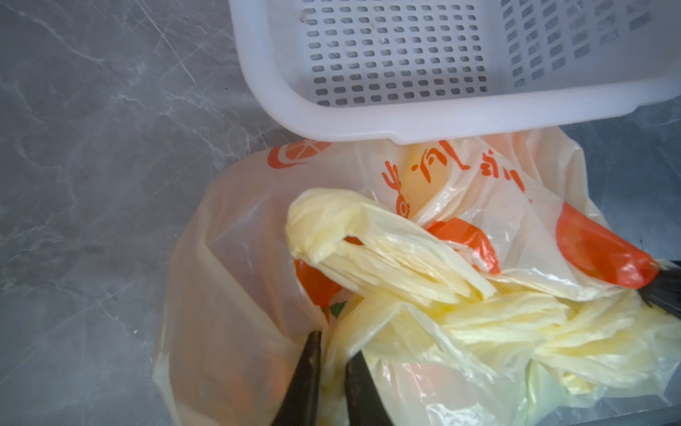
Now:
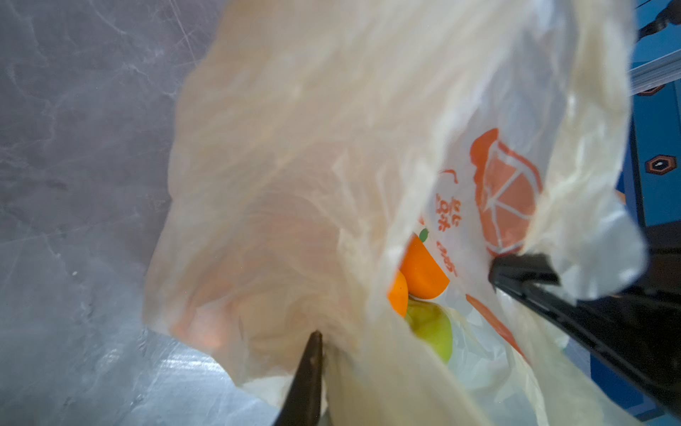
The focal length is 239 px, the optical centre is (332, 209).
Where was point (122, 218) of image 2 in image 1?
[160, 266]
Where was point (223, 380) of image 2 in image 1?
hidden
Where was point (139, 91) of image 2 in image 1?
[135, 121]
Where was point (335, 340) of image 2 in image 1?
moved
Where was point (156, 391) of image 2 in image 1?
out of view
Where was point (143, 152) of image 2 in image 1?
[158, 189]
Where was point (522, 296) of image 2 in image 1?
moved
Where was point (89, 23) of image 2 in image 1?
[68, 65]
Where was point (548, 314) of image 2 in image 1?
moved
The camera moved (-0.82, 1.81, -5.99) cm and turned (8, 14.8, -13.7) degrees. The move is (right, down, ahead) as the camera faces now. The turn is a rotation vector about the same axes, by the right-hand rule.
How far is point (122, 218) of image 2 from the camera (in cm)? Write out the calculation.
Match in image 1: (160, 266)
Lens distortion: small
With the camera's turn undone = (160, 266) rotated by (-8, -14.8, 13.7) degrees = (14, 258)
Parallax in x = 14 - 122 = -108 px
Pixels from centre = 14 - 332 = -318 px
Depth = (focal length * move right - pixels from centre * move ahead) / parallax = (239 * (-0.82) - (-318) * (-5.99)) / (-108) = (-195.98 - 1904.82) / (-108) = -2100.8 / (-108) = 19.5 cm
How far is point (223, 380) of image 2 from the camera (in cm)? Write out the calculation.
Match in image 1: hidden, so can't triangulate
Depth by eye ≈ 21.4 cm
